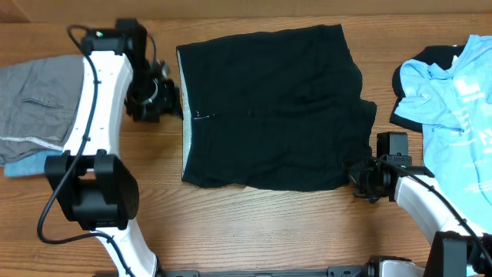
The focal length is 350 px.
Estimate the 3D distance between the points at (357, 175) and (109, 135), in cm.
56.0
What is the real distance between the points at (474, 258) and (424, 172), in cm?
19.2
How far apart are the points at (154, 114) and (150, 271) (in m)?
0.31
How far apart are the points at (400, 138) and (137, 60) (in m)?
0.52
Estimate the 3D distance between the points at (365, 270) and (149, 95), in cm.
56.1
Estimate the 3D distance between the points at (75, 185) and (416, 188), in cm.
53.0
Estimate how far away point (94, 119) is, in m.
0.49
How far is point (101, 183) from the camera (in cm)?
46.4
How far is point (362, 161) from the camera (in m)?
0.82
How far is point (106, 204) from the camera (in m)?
0.49
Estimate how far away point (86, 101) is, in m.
0.51
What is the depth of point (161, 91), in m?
0.72
